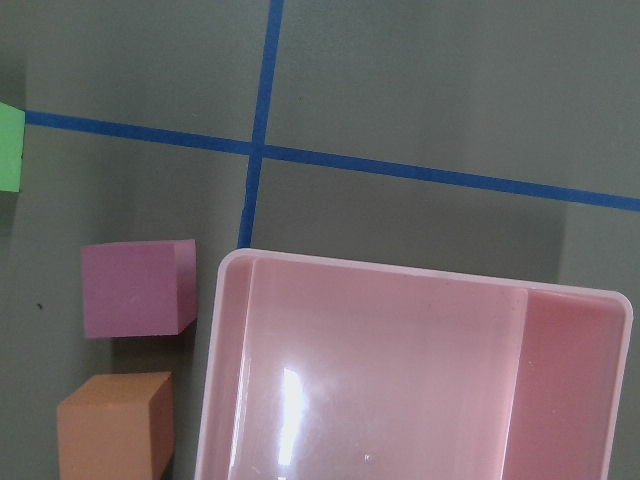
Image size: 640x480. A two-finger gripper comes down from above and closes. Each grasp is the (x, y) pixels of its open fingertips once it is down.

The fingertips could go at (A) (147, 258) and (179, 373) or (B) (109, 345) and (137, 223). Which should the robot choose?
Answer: B

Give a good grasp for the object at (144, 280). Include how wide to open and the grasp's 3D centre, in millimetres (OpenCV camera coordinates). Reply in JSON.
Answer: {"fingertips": [[123, 340], [169, 226]], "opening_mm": 88, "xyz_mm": [-124, 33, 330]}

